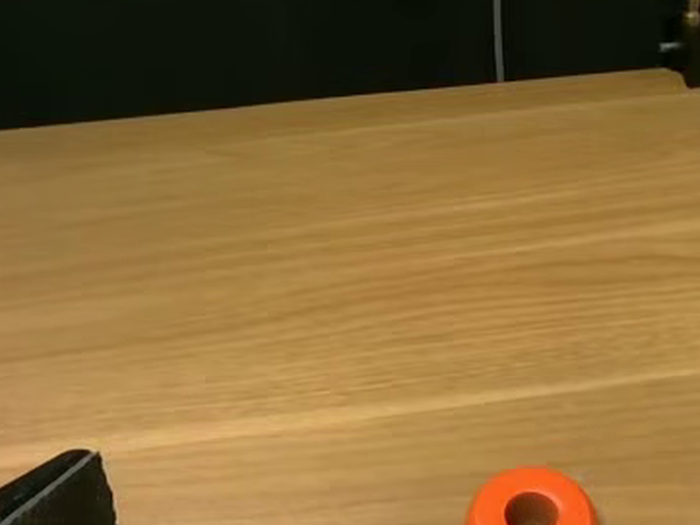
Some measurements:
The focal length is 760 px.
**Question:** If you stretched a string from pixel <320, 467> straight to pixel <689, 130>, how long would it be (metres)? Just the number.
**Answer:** 0.354

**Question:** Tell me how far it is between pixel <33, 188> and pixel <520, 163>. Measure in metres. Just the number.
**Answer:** 0.321

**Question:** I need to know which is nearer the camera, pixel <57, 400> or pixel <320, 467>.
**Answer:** pixel <320, 467>

